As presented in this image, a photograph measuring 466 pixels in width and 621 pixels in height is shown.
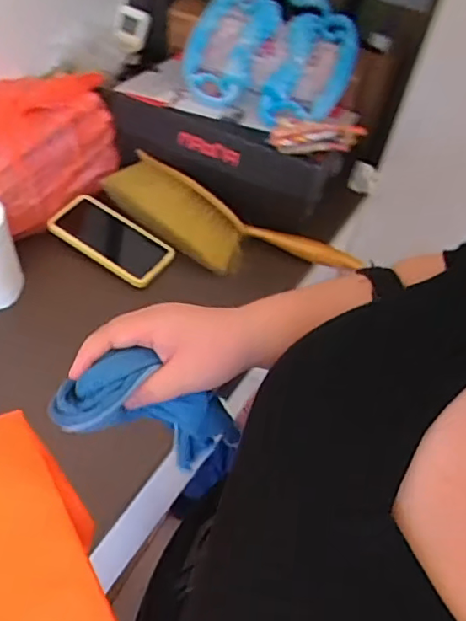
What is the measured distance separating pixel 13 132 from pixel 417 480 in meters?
0.721

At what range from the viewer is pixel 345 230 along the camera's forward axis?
37.93 inches

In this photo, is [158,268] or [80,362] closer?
[80,362]

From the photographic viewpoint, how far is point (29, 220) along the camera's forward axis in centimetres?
77.4

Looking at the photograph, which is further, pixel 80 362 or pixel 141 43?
pixel 141 43

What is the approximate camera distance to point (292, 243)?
33.06 inches

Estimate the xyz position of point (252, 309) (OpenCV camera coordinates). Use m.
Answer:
(0.014, 0.000, 0.420)

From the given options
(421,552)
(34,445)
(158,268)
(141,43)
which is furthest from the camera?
(141,43)

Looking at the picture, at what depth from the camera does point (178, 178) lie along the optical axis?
0.851 meters

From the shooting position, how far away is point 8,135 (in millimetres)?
763

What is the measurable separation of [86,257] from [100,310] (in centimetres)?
7.9

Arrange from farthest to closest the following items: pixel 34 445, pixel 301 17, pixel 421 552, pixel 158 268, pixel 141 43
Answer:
pixel 141 43
pixel 301 17
pixel 158 268
pixel 34 445
pixel 421 552

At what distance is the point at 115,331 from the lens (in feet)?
1.319

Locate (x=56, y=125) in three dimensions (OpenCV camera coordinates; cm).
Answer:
(-24.6, -25.6, 80.6)

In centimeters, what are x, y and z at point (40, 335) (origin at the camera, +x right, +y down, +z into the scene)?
(-27.3, 3.6, 79.6)

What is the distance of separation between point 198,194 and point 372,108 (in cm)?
31.0

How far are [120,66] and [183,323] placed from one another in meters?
0.688

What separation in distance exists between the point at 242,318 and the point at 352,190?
2.078 ft

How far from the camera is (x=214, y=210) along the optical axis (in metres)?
0.844

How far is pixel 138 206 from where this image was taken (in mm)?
823

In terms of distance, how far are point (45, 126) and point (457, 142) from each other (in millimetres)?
602

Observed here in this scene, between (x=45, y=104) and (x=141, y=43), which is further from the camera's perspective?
(x=141, y=43)

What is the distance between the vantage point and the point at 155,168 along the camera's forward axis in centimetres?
84.6
